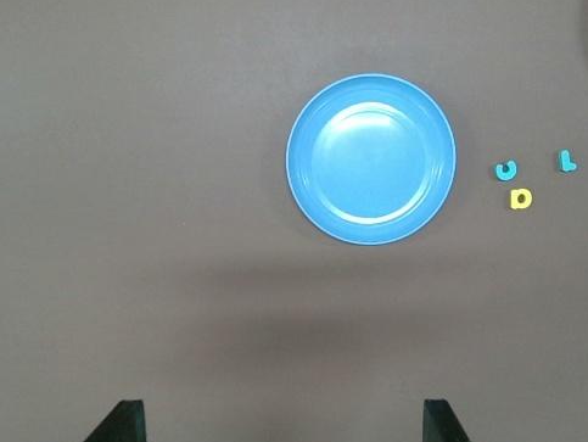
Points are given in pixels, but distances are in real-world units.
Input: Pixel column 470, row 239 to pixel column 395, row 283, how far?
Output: 10.8 centimetres.
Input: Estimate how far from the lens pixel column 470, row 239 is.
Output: 57.7 centimetres.
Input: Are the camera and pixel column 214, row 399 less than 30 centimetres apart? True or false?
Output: False.
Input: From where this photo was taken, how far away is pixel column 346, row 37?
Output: 55.1 centimetres.
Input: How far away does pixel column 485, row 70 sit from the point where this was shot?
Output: 54.8 centimetres.
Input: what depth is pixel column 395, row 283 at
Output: 58.9 centimetres.
